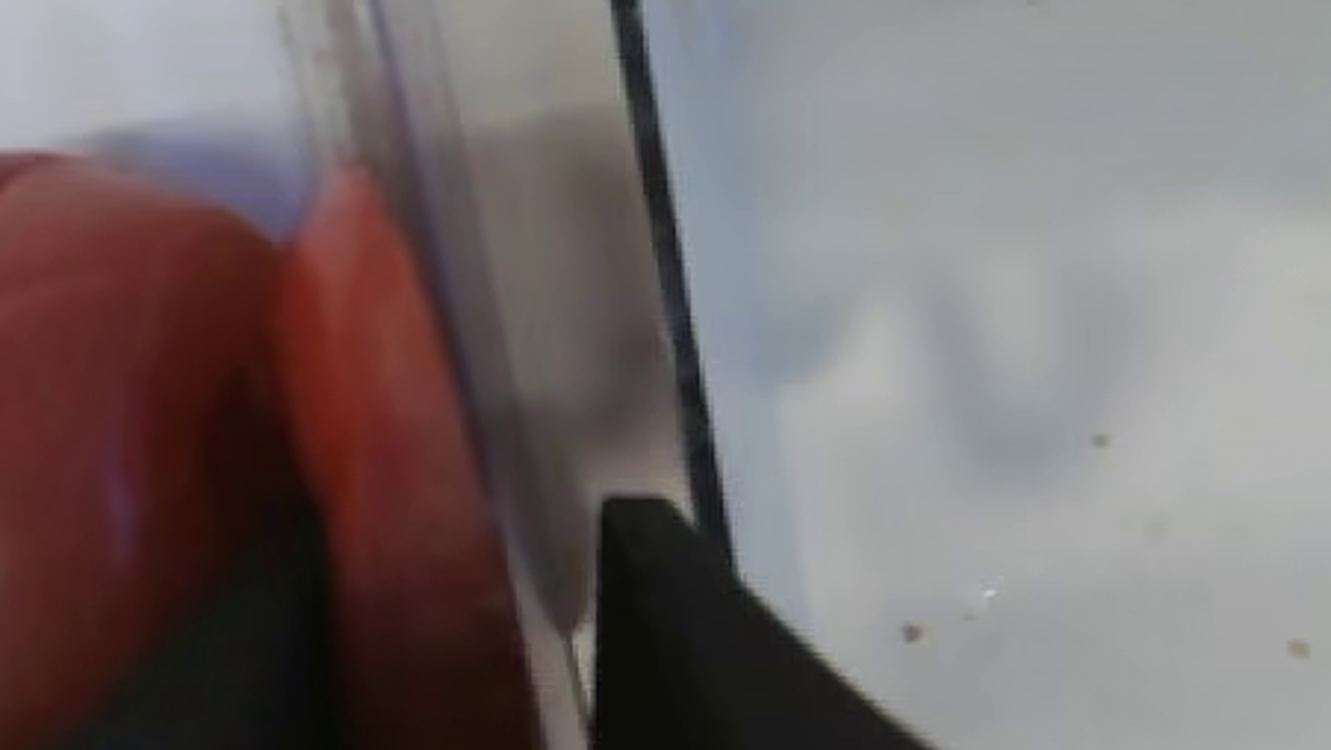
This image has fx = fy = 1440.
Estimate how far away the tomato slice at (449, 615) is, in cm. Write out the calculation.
Real span ≈ 1.3 cm
Edge pixels: (340, 643), (512, 600)
Apparent span = sqrt((512 - 340)^2 + (643 - 600)^2) = 177 px
Distance from the camera = focal length * real span / apparent span = 1440 * 1.3 / 177 = 10.6 cm
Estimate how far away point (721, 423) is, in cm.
15.9
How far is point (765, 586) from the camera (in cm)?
16.4
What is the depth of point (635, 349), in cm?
15.9
